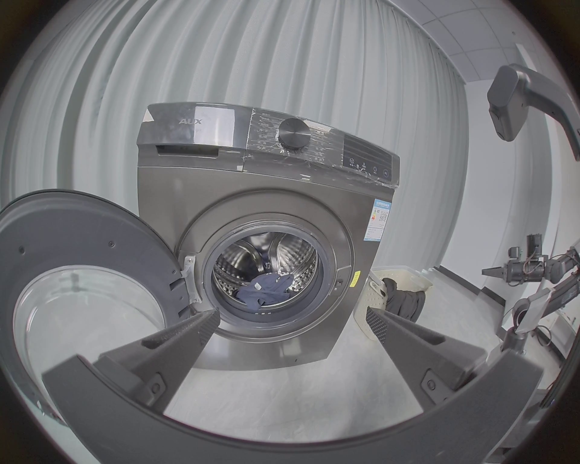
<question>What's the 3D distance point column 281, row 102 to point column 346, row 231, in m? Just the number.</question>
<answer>0.745</answer>
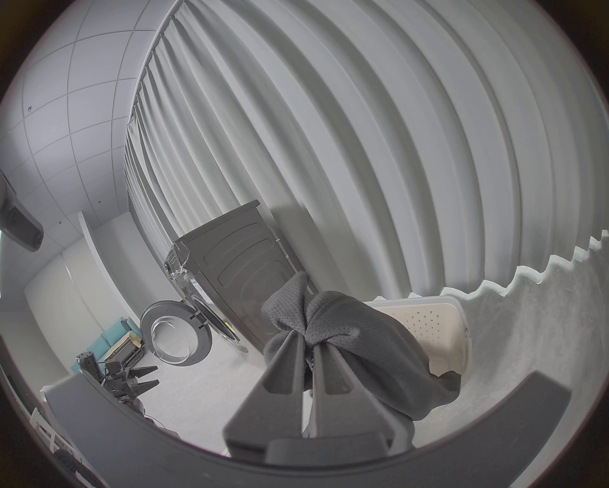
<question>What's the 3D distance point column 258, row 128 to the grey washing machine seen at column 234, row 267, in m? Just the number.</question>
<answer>0.681</answer>
